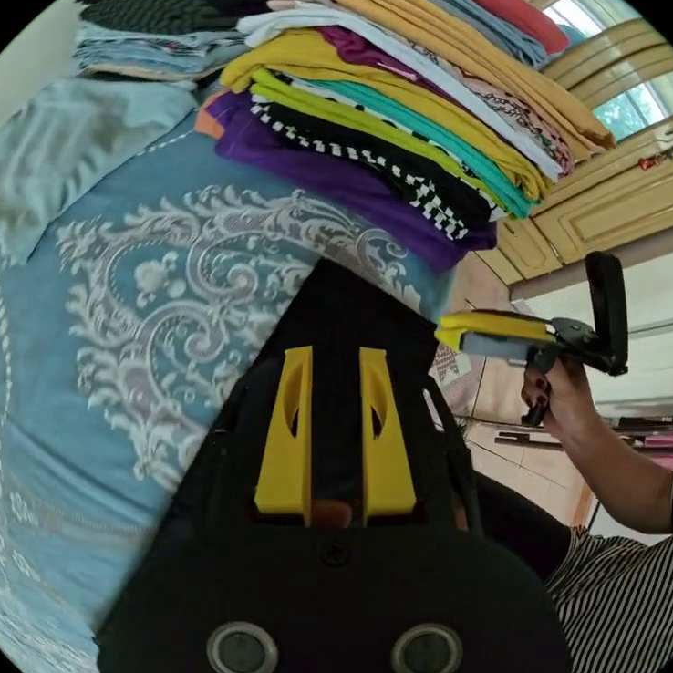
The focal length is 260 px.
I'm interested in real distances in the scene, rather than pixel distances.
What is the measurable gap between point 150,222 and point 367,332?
1.085 ft

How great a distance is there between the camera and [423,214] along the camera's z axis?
339 millimetres

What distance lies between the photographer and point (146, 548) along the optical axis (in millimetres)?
190

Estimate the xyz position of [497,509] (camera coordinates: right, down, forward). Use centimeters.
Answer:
(26.5, 27.3, 30.5)

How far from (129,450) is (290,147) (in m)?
0.44

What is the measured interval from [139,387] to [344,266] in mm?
299

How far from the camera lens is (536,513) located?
29.8 centimetres

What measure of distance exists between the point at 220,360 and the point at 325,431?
0.15m

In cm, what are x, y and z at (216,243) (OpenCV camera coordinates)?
(-15.4, -12.3, 30.1)

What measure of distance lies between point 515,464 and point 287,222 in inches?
78.98

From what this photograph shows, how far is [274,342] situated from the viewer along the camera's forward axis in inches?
11.81

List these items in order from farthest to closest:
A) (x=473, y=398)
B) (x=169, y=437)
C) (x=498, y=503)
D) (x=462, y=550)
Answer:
(x=473, y=398) > (x=498, y=503) > (x=169, y=437) > (x=462, y=550)

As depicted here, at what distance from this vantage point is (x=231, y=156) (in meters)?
0.29

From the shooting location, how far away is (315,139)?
29.6 cm

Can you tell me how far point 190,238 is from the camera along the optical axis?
11.35 inches

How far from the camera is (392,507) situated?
0.06 metres

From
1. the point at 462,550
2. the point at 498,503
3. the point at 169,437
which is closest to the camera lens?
the point at 462,550

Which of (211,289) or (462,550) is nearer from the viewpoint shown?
(462,550)

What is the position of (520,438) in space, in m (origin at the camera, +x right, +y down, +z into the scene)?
(1.058, 0.554, 1.164)

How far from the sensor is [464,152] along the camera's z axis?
9.54 inches

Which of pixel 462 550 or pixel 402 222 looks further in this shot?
pixel 402 222

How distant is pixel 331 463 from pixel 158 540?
24.4 centimetres
